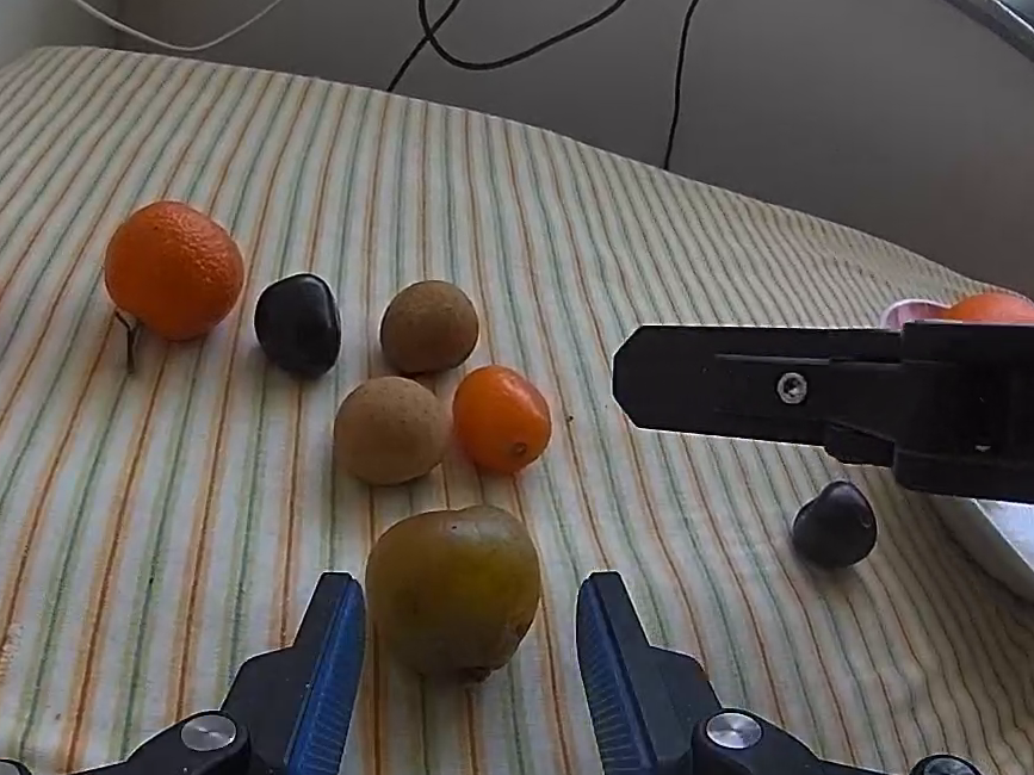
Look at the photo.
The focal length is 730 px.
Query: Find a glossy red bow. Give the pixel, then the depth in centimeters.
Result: I don't see a glossy red bow.
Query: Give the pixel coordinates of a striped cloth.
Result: (69, 568)
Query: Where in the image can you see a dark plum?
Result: (298, 323)
